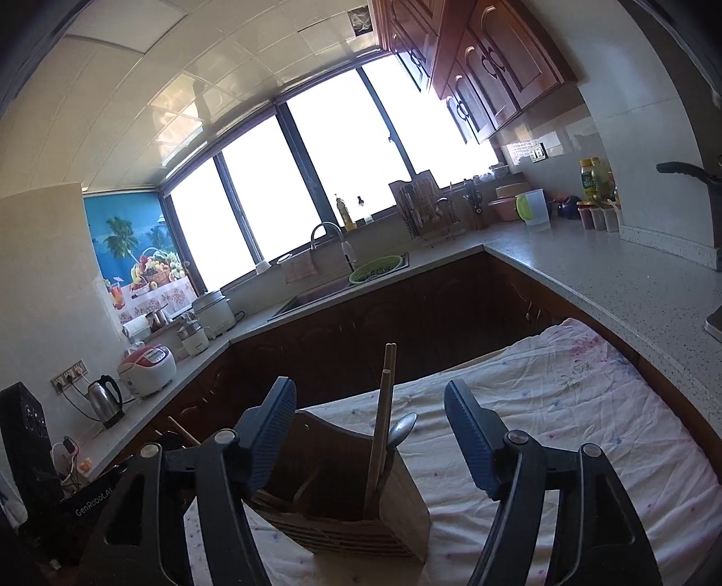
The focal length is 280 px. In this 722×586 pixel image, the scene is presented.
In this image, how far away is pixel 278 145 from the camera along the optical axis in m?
1.740

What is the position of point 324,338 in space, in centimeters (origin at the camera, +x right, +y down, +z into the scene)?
(-20.7, 14.2, 135.5)

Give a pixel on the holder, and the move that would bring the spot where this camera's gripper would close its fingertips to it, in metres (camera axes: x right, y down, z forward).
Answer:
[352,496], offset (-0.013, 0.125, 0.073)

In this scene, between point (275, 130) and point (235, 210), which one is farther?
point (235, 210)

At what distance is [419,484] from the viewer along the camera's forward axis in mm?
292

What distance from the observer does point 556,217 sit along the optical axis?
1.029 metres

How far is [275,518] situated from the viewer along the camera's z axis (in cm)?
19.9

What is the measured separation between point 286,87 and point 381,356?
6.573 feet

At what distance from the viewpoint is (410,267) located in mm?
1208

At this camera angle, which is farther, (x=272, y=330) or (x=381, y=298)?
(x=272, y=330)

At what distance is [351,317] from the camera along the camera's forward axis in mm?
1299

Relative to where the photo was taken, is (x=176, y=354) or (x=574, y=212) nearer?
(x=574, y=212)

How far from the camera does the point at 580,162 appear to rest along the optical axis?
721mm

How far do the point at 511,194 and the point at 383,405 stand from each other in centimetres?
154.3

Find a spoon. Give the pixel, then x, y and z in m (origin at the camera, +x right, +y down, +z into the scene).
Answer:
[402,428], at (0.026, 0.088, 0.192)

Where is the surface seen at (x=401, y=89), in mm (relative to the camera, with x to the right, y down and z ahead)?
(243, -1551, 1498)

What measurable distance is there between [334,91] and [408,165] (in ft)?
2.659

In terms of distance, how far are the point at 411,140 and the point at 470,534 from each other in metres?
1.992

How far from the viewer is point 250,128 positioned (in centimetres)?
166.8

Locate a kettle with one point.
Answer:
(106, 399)
